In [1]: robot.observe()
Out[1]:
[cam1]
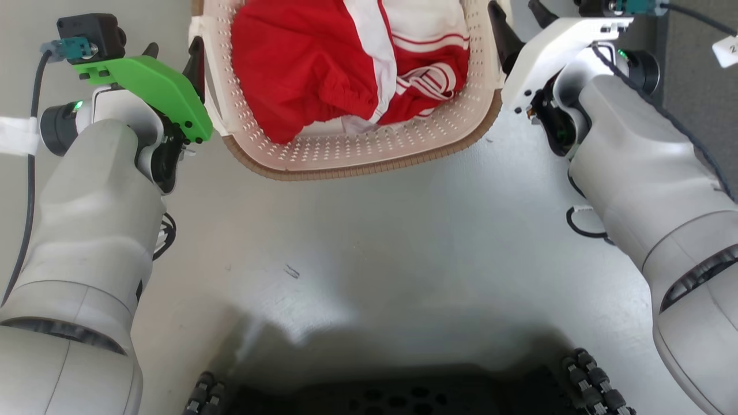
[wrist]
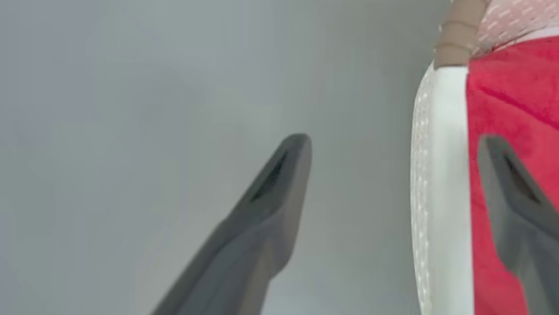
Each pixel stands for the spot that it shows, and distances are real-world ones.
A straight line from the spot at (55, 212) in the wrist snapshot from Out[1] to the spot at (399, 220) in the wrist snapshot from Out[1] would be 0.208 m long.
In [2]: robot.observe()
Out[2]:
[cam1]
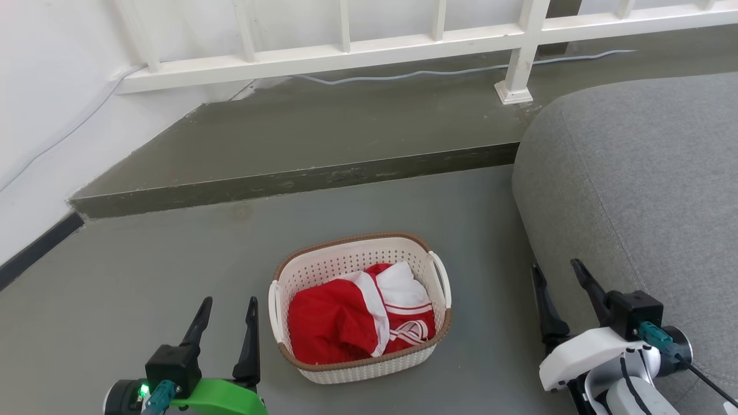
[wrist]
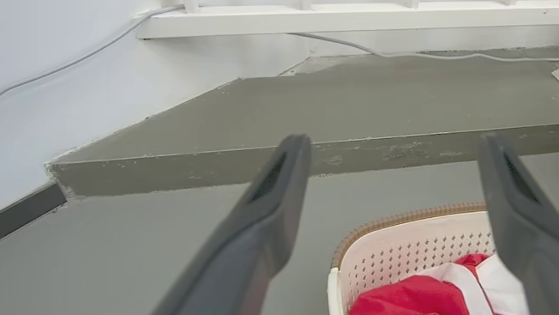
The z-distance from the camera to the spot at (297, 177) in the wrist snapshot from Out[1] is 0.098 m.
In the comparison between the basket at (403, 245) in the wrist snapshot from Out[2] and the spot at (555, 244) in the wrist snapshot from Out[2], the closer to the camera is the spot at (555, 244) in the wrist snapshot from Out[2].
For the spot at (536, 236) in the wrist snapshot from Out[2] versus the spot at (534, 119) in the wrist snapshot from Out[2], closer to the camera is the spot at (536, 236) in the wrist snapshot from Out[2].
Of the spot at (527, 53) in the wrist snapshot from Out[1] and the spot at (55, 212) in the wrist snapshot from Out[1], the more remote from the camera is the spot at (55, 212) in the wrist snapshot from Out[1].
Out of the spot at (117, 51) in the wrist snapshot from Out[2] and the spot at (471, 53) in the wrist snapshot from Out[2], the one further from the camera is the spot at (471, 53) in the wrist snapshot from Out[2].
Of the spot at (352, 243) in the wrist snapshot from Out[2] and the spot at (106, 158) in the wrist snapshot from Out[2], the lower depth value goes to the spot at (352, 243) in the wrist snapshot from Out[2].
